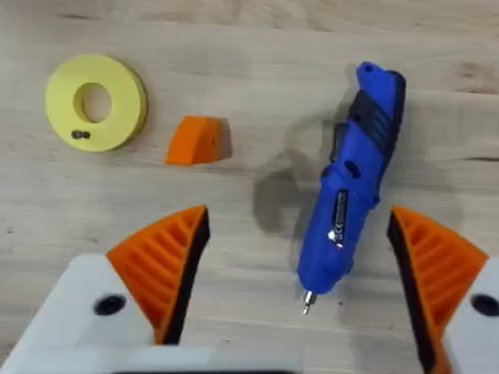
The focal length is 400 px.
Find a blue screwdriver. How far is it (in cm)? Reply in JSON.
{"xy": [366, 135], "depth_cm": 33.6}
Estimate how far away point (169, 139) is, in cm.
38.3
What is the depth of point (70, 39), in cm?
37.7
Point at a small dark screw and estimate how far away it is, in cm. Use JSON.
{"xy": [79, 135], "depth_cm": 35.9}
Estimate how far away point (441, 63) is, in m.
0.36
